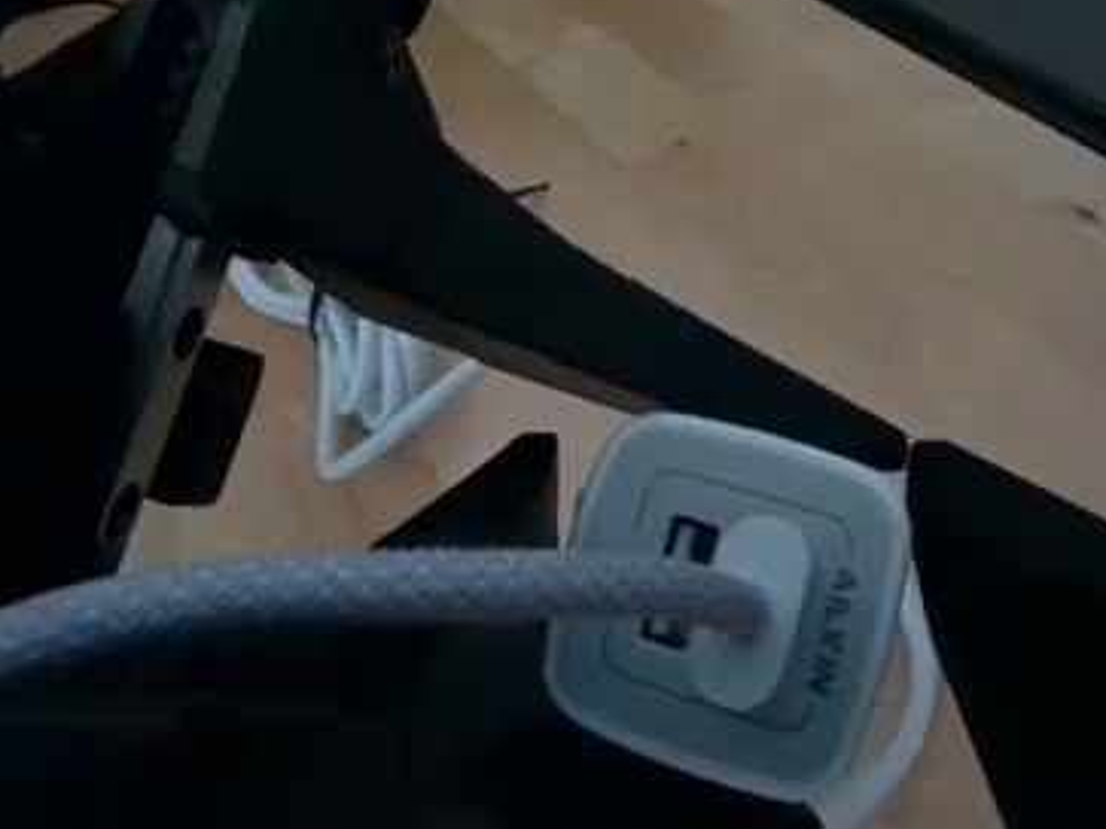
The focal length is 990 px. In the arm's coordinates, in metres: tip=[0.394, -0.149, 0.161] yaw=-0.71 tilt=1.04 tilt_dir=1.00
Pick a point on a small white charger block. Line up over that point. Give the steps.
Small white charger block: at (760, 473)
Where the gripper would land: (843, 801)
Gap right in the picture ≈ 0.006 m, ignoring height (the point only appears left of the landing spot because of the viewpoint)
Gap up in the picture ≈ -0.010 m, ignoring height (the point only appears above the landing spot because of the viewpoint)
Picture right, in the arm's axes = (cos(yaw), sin(yaw)) = (cos(-0.71), sin(-0.71)) = (0.758, -0.652)
Picture up, in the arm's axes = (-sin(yaw), cos(yaw)) = (0.652, 0.758)
Move = gap right * picture right + gap up * picture up = 0.006 * (0.758, -0.652) + (-0.010) * (0.652, 0.758) = (-0.002, -0.011) m
Goal = tip + move = (0.394, -0.149) + (-0.002, -0.011) = (0.392, -0.160) m
Length of the move = sqrt((-0.002)^2 + (-0.011)^2) = 0.011 m
Lined up before moving (within 0.02 m)? 0.011 < 0.02, so yes
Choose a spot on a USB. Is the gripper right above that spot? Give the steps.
USB: at (297, 604)
Where the gripper would land: (843, 801)
Gap right in the picture ≈ -0.021 m
Gap up in the picture ≈ -0.030 m, ignoring height (the point only appears above the landing spot because of the viewpoint)
Picture right, in the arm's axes = (cos(yaw), sin(yaw)) = (cos(-0.71), sin(-0.71)) = (0.758, -0.652)
Picture up, in the arm's axes = (-sin(yaw), cos(yaw)) = (0.652, 0.758)
Move = gap right * picture right + gap up * picture up = -0.021 * (0.758, -0.652) + (-0.030) * (0.652, 0.758) = (-0.035, -0.009) m
Goal = tip + move = (0.394, -0.149) + (-0.035, -0.009) = (0.359, -0.158) m
Length of the move = sqrt((-0.035)^2 + (-0.009)^2) = 0.036 m
Lined up (within 0.02 m)? 0.036 >= 0.02, so no
